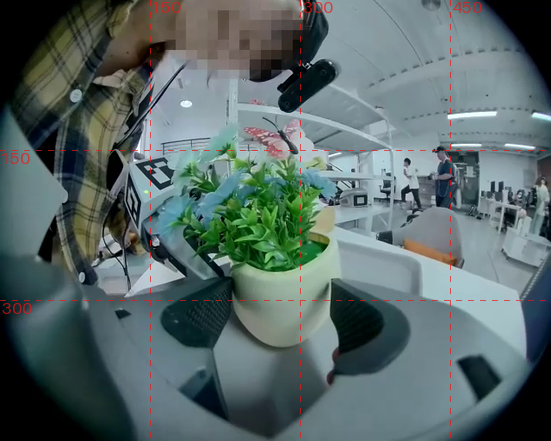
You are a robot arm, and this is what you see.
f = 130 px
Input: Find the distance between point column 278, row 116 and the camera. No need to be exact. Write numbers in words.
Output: thirty inches
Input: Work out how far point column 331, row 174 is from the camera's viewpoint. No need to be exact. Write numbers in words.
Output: thirty-eight inches
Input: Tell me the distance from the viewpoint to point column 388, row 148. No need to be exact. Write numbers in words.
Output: fifty-two inches
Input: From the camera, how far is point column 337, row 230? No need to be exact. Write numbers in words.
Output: nineteen inches
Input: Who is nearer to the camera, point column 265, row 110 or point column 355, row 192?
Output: point column 265, row 110
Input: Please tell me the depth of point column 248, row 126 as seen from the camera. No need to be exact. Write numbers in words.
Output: thirty-five inches
